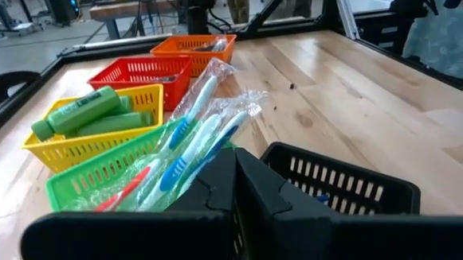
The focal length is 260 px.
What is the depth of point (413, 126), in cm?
33.3
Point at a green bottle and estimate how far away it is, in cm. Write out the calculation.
Pixel: (84, 110)
Endpoints: (70, 102), (81, 125)
Size in the image = √((81 - 70)² + (125 - 102)²) = 25 px
Real size ≈ 3.0 cm
Distance = focal length × real size / size in the image = 260 × 3.0 / 25 = 31.2 cm
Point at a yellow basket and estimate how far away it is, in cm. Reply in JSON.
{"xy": [60, 152], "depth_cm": 29.4}
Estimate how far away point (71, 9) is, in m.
4.961
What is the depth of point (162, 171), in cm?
23.6
